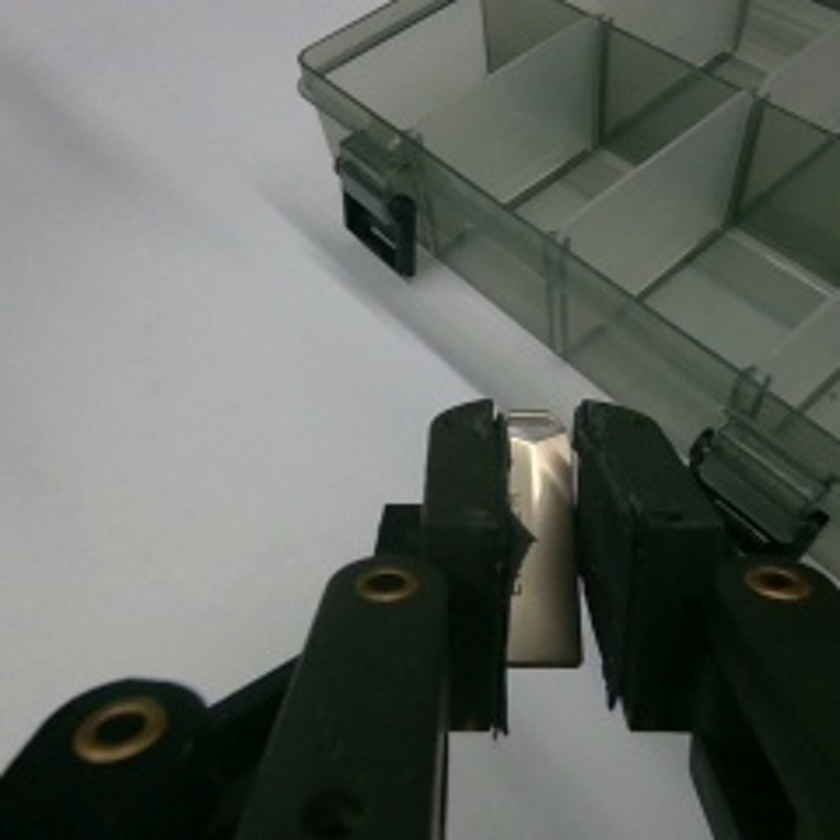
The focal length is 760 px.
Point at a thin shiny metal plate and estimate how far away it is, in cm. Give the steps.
Pixel: (540, 477)
Edges: (541, 414), (544, 666)
Size in the image = sqrt((544 - 541)^2 + (666 - 414)^2) = 252 px
Actual size: about 3.1 cm
Distance = focal length * actual size / size in the image = 760 * 3.1 / 252 = 9.3 cm
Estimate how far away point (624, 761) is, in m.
0.138
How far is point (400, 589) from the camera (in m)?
0.067
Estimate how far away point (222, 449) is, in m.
0.184
